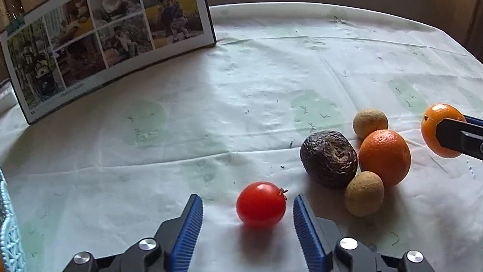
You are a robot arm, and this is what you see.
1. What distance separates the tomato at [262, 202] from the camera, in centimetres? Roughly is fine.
12 centimetres.
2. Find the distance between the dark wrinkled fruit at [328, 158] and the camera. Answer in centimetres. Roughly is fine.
14 centimetres.
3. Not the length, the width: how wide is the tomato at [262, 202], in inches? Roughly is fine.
1 inch.
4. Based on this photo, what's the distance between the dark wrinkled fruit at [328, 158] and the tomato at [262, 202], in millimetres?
50 millimetres.
